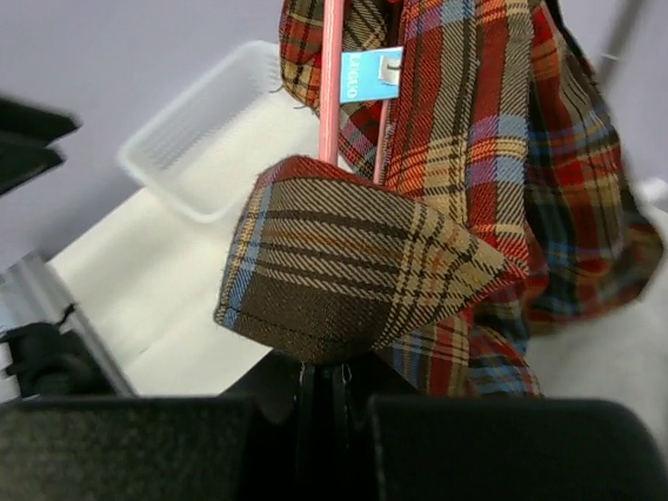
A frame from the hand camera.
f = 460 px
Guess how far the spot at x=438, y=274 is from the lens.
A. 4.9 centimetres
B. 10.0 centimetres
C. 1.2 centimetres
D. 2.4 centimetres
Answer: B.
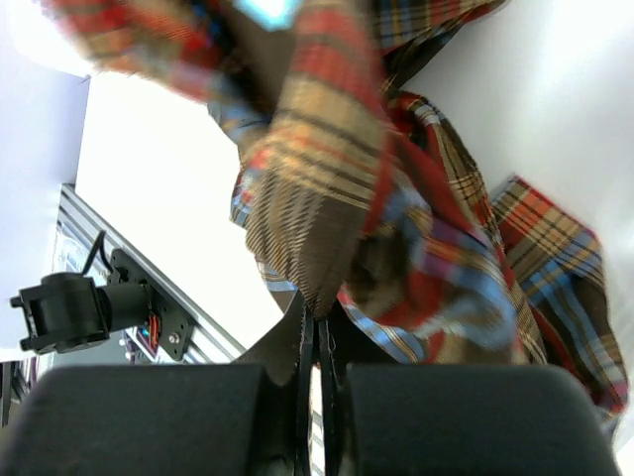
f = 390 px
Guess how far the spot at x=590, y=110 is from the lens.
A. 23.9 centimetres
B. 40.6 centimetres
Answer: A.
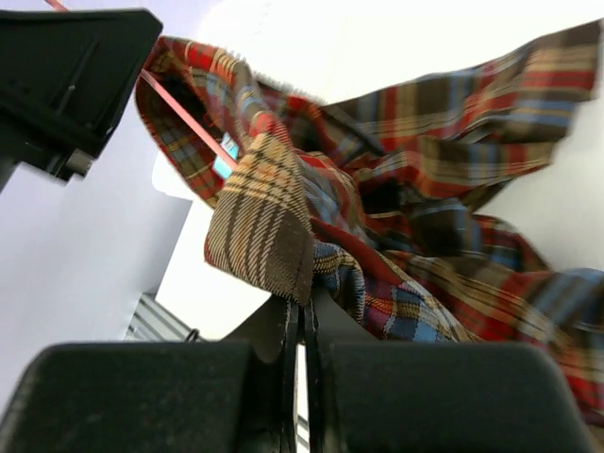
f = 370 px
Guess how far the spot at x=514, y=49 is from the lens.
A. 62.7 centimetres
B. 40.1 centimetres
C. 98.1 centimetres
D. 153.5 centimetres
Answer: B.
